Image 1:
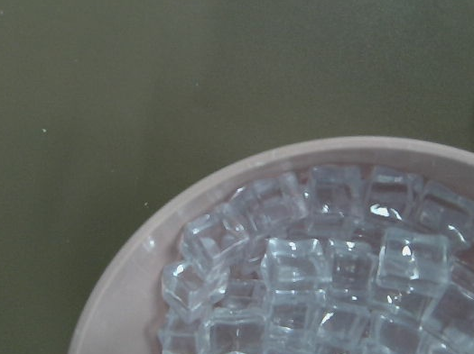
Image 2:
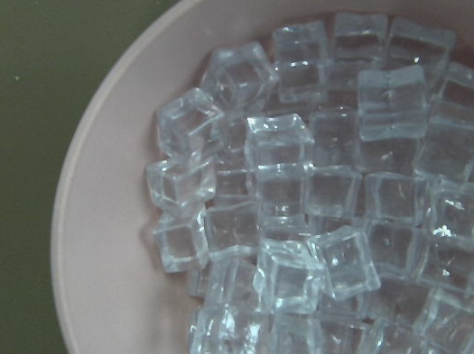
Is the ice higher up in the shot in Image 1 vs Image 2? no
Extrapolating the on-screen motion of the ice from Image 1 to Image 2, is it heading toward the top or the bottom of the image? the top
